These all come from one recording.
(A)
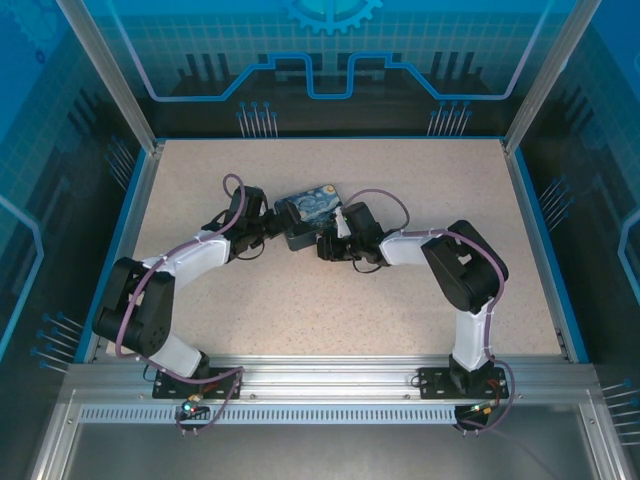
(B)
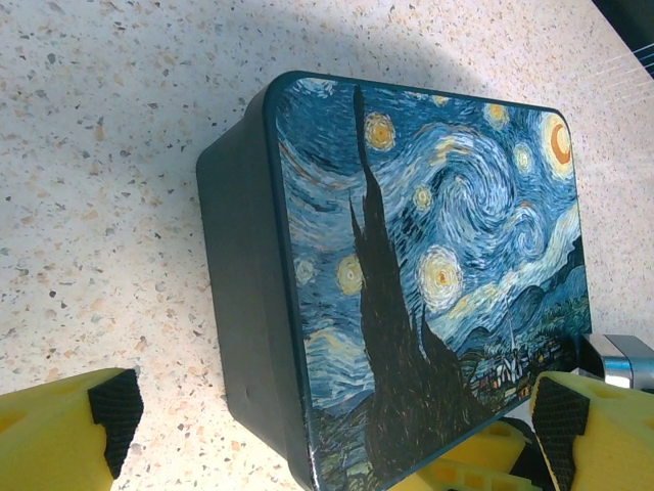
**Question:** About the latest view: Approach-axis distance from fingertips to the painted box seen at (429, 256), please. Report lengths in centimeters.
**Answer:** 5.5 centimeters

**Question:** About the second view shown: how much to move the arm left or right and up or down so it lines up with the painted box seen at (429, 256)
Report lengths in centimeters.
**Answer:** 3.4 centimeters to the right and 0.6 centimeters up

